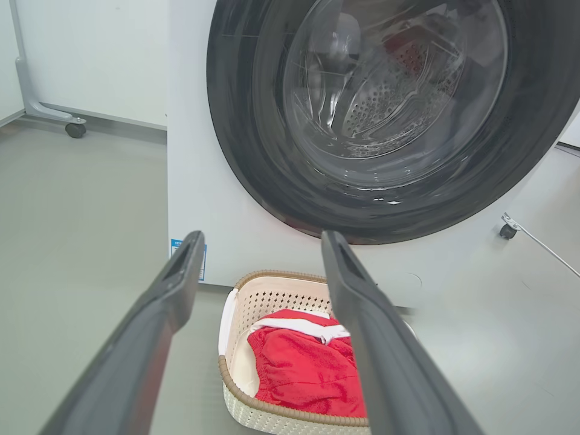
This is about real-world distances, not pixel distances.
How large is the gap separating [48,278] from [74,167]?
15.81 inches

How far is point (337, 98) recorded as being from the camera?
47.2cm

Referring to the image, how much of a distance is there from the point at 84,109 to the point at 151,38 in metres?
0.343

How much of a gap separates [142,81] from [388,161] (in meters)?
0.784

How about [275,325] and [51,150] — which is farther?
[51,150]

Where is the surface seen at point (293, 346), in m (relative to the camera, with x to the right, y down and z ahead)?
(0.007, 0.212, 0.483)

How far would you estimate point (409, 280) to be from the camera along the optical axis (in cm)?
67.5

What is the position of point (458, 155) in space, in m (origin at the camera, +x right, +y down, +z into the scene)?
(0.262, -0.096, 0.488)

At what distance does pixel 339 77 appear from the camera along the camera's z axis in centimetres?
45.5

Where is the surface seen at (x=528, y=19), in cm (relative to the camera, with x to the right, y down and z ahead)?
(29.2, -24.2, 38.1)

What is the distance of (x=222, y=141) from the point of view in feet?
1.461

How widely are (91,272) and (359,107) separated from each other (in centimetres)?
58.7

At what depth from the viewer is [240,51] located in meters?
0.376

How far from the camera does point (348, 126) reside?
0.496 metres

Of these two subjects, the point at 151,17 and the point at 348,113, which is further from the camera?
the point at 151,17

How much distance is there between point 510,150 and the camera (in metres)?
0.464

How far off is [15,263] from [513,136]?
2.896ft

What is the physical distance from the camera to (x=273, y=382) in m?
0.447

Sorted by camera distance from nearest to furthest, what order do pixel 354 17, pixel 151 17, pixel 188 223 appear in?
pixel 354 17 → pixel 188 223 → pixel 151 17

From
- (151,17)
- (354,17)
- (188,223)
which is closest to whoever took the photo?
(354,17)

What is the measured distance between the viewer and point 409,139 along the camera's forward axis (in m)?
0.512

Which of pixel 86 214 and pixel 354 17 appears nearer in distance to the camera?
pixel 354 17

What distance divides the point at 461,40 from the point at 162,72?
2.555ft
